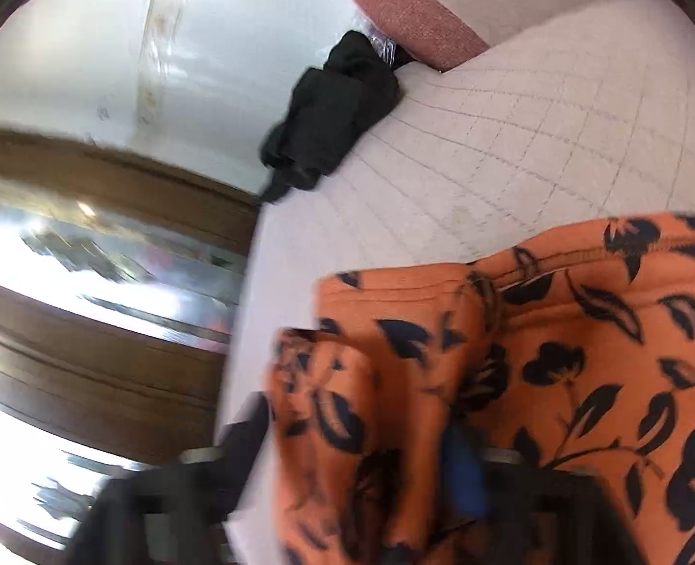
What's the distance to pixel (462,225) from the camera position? 22.3 cm
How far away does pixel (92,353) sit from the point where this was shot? 64.9 cm
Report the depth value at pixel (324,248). 40.1 cm
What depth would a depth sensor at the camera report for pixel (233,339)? 94.1 cm
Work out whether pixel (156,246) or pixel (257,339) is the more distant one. pixel (156,246)
